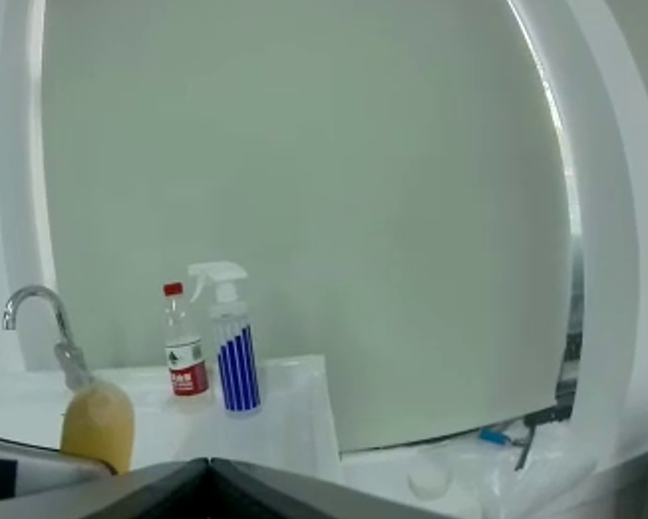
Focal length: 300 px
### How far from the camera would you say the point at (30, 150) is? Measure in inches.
24.8 inches

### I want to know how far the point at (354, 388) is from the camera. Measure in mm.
770 millimeters

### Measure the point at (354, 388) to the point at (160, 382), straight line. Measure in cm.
50.3 centimeters

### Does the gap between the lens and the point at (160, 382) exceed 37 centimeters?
Yes

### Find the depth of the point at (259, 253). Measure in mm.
739 millimeters

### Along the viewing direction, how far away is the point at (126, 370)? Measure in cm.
49.4 centimeters

